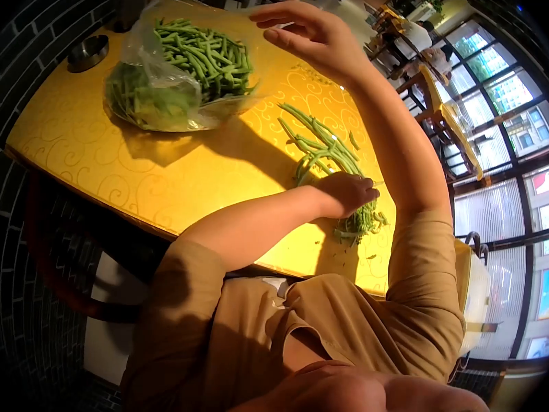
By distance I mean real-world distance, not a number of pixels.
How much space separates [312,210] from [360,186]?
0.300 ft

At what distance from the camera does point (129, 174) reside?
28.6 centimetres

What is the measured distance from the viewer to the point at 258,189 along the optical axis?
36.8 cm

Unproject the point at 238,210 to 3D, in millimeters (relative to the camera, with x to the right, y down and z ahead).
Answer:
(-51, 6, 297)

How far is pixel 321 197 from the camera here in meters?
0.33

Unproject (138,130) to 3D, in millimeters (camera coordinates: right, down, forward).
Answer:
(-241, -137, 302)

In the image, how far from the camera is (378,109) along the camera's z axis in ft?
0.63

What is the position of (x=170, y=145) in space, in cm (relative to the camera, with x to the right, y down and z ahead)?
(-18.1, -10.6, 32.5)

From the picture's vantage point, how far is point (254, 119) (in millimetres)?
403

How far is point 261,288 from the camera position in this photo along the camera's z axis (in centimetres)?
28.4

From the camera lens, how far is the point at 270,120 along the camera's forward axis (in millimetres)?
414

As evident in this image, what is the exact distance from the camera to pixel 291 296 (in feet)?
0.94

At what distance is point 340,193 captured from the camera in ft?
1.10
